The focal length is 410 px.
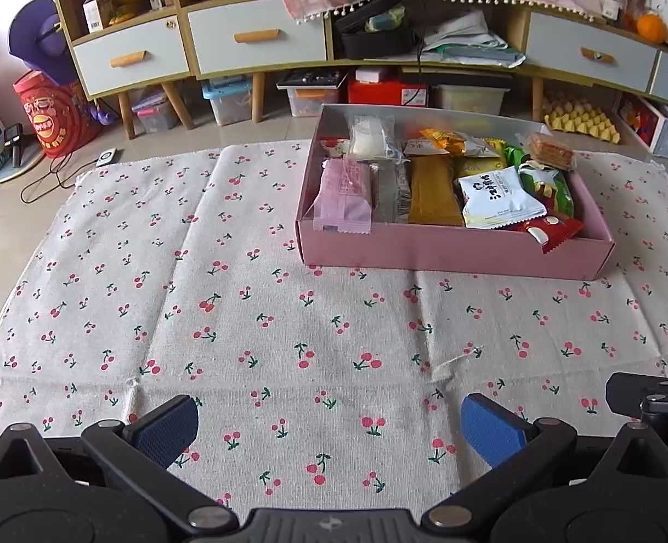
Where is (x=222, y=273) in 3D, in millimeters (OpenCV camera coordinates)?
(-88, 1, 318)

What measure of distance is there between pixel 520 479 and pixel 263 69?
1160mm

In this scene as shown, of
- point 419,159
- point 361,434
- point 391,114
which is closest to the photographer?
point 361,434

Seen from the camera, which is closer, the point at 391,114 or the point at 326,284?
the point at 326,284

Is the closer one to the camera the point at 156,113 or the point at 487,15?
the point at 487,15

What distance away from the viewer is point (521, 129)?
402mm

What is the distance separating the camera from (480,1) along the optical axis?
33.44 inches

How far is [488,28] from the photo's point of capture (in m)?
0.961

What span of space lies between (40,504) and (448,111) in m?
0.448

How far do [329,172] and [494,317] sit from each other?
0.538 feet

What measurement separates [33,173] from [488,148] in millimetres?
1510

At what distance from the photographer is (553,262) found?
28.8cm

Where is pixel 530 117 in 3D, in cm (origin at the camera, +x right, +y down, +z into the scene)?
(62.4, -50.2, 113.6)

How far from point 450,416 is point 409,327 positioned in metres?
0.069

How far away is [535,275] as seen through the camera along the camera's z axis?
0.985 ft

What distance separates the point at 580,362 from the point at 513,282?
83 mm

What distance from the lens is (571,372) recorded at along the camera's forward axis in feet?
0.798

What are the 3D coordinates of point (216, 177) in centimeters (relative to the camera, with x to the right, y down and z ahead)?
(-12.2, -9.9, 40.8)

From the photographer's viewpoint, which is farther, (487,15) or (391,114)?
(487,15)

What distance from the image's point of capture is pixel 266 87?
1.144 metres

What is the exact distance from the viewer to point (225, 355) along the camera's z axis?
0.266m

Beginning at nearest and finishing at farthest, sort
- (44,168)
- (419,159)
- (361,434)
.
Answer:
(361,434)
(419,159)
(44,168)

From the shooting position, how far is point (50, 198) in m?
1.044
